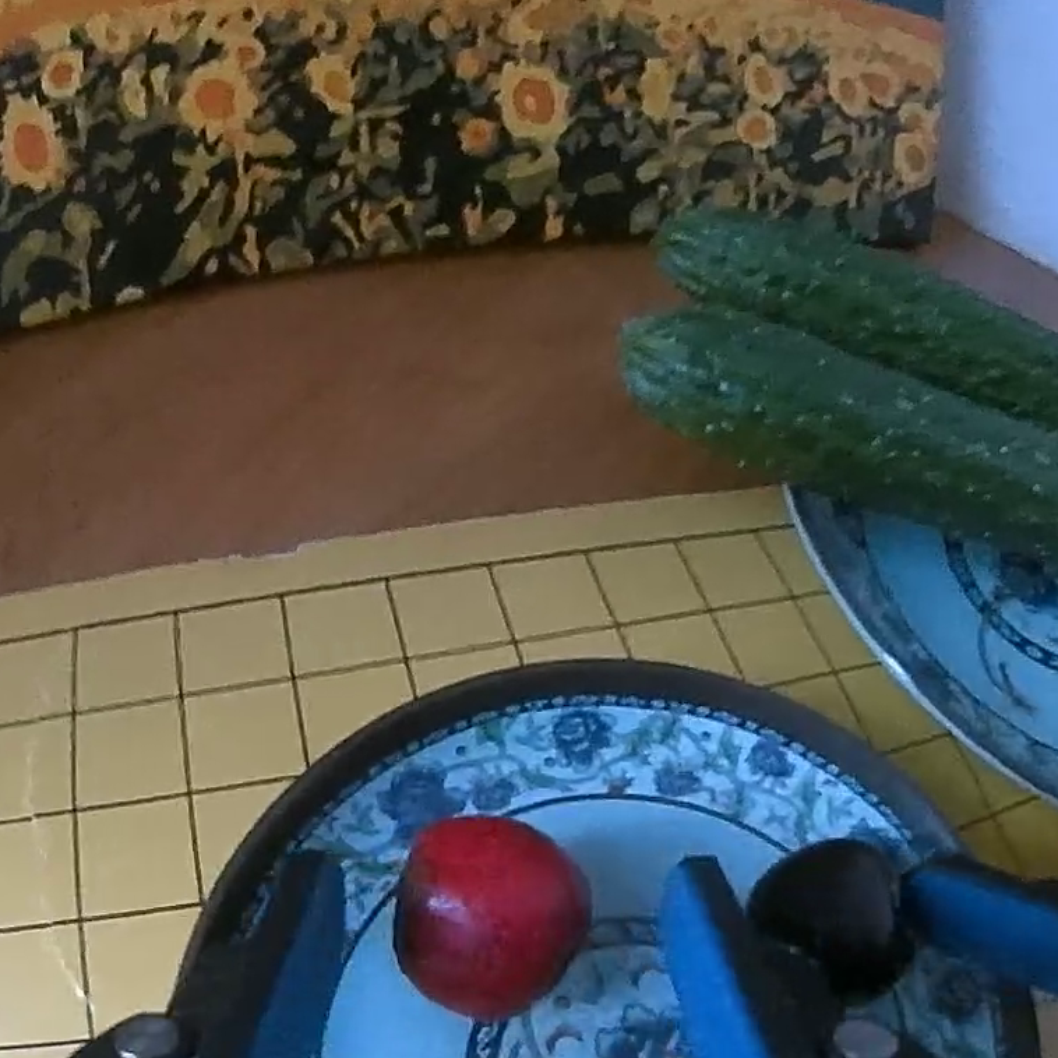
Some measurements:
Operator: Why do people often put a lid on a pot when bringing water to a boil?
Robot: The lid traps heat, so the water boils faster.
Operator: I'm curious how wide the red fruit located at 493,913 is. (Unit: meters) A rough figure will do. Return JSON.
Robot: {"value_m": 0.03}
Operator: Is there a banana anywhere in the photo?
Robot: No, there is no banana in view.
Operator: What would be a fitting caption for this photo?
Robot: A gripper reaches toward a round red object on a floral plate, with green cucumbers nearby.
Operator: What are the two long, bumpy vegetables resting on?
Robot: A patterned plate.
